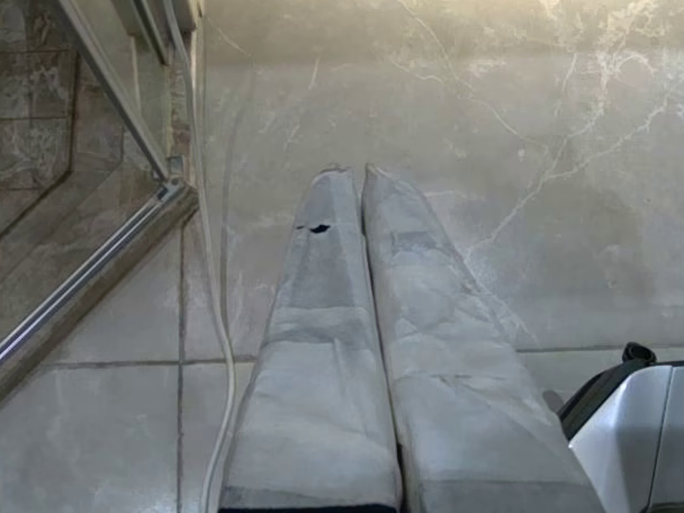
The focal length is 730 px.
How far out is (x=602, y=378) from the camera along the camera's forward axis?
51.1 centimetres

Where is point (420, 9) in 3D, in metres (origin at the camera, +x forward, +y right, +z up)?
(0.839, 0.088, 0.285)

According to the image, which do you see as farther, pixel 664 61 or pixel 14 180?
pixel 664 61

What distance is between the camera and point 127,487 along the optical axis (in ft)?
2.30

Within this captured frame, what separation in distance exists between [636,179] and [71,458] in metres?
0.65

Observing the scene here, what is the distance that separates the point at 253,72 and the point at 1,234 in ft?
1.06

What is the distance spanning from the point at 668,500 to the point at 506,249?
0.34 meters

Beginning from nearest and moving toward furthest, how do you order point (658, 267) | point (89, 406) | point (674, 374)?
point (674, 374)
point (89, 406)
point (658, 267)

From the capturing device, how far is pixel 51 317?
2.294 feet

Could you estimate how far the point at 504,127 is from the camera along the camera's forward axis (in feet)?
2.66

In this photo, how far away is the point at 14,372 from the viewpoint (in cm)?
69.9

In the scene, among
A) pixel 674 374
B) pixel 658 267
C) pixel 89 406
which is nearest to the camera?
pixel 674 374

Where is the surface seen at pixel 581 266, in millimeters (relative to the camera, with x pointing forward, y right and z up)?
(780, 247, -9)

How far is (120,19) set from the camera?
1.942 feet

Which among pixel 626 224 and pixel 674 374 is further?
pixel 626 224

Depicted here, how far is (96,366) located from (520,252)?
1.484ft

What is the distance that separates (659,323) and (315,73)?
0.45 meters

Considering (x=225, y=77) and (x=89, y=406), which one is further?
(x=225, y=77)

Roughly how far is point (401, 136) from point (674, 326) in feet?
1.12

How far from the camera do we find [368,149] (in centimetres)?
79.9

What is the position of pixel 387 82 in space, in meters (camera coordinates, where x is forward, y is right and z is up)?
(0.818, 0.049, 0.196)

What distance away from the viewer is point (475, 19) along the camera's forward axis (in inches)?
33.00

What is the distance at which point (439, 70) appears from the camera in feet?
2.70
